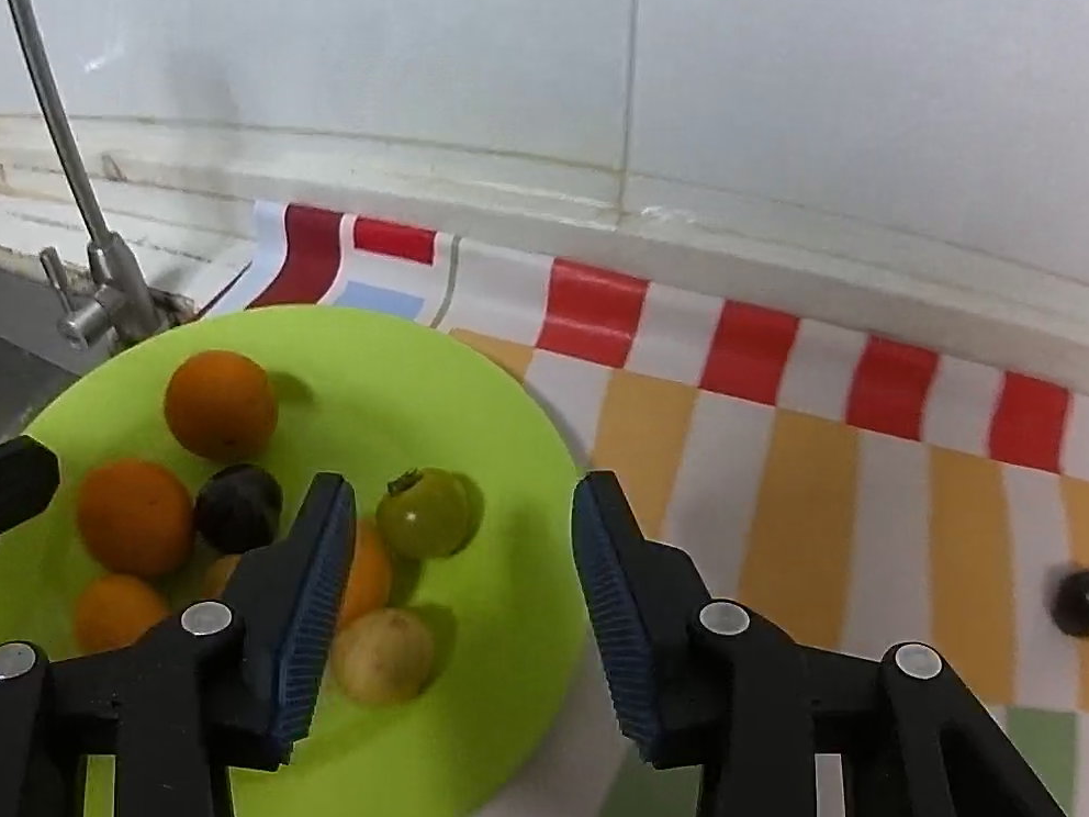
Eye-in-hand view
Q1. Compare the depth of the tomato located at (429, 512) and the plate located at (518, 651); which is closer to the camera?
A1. It's the plate.

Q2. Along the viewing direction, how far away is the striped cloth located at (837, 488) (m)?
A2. It's roughly 0.215m from the lens.

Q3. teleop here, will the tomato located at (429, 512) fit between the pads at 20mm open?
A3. No

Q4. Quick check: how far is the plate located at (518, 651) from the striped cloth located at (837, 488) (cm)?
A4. They're about 13.3cm apart.

